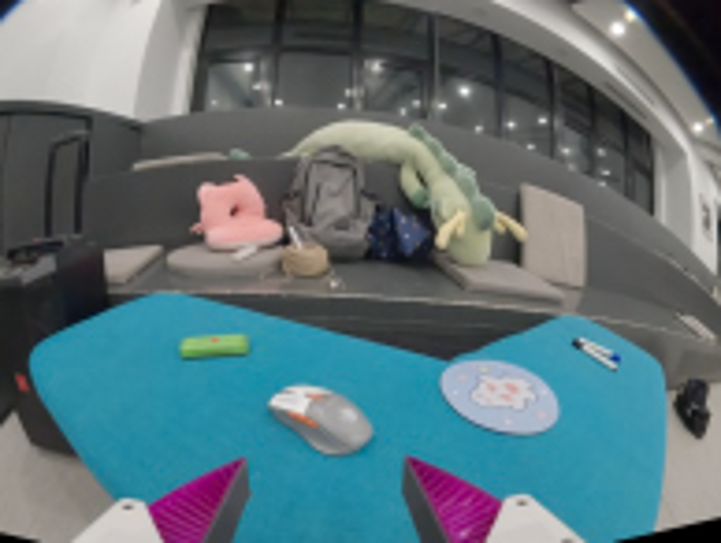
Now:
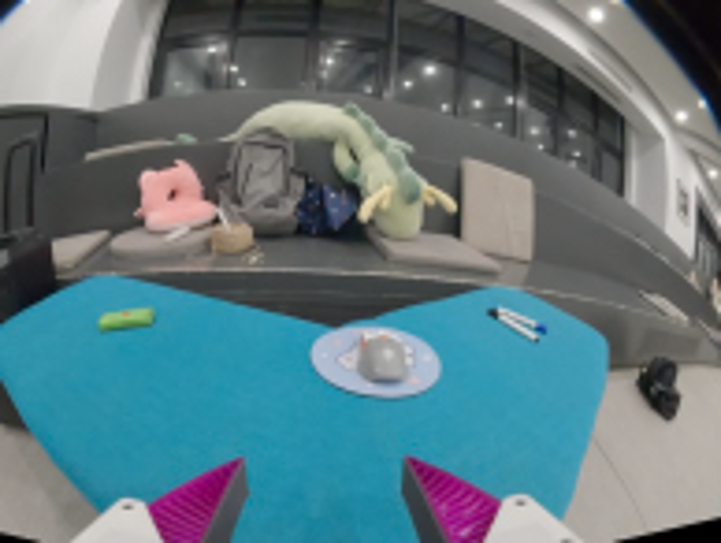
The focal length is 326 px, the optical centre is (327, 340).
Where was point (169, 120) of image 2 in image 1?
[217, 135]
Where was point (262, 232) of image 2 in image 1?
[334, 255]
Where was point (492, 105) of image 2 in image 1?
[531, 126]
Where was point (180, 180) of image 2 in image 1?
[242, 196]
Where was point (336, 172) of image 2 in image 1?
[403, 196]
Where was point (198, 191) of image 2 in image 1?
[261, 209]
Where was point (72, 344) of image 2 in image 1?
[147, 371]
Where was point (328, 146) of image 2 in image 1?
[395, 169]
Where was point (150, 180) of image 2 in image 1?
[210, 194]
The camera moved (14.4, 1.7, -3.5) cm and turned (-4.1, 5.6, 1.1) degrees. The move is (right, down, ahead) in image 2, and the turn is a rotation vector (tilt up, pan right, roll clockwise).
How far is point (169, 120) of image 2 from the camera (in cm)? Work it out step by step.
In image 1: (217, 135)
Lens distortion: too large to triangulate
Depth by eye ~ 141.8 cm
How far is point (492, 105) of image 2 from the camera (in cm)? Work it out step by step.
In image 1: (531, 126)
Lens distortion: too large to triangulate
Depth by eye ~ 231.5 cm
